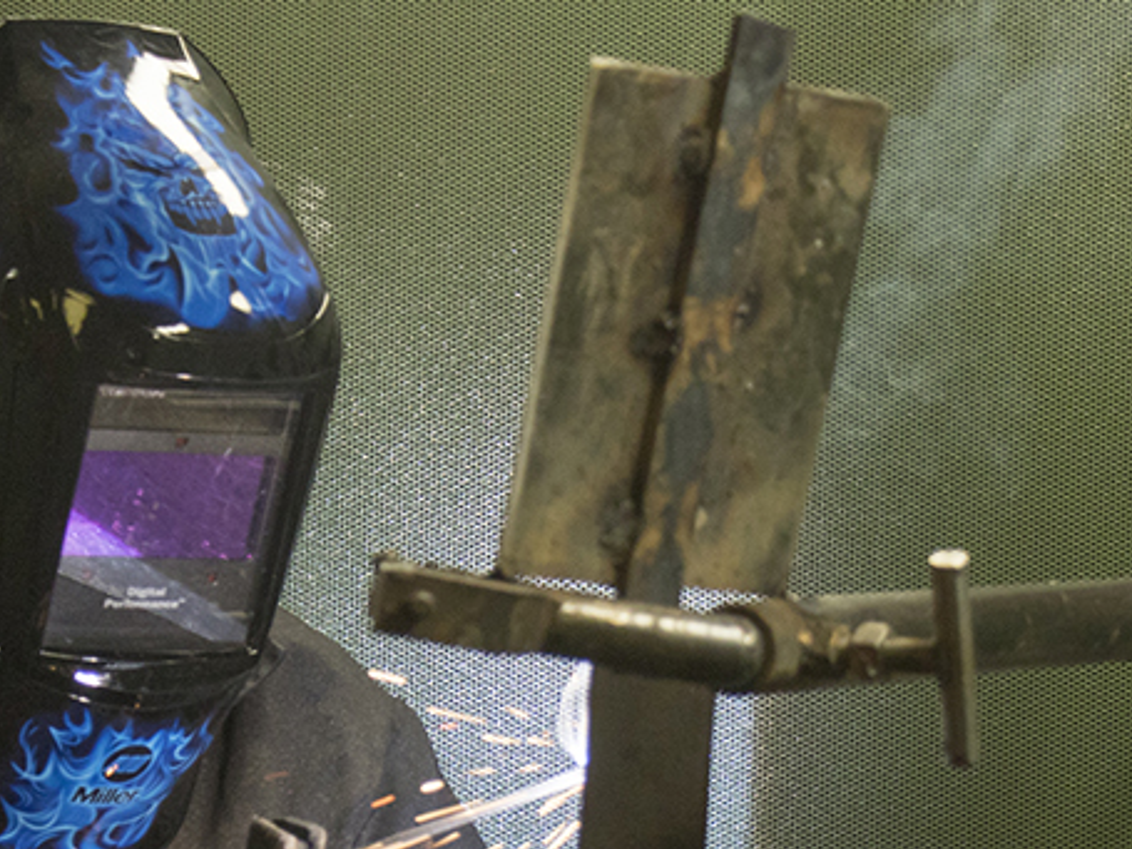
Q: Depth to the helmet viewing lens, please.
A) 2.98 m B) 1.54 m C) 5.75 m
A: B
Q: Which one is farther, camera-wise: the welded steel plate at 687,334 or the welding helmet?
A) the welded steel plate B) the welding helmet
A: B
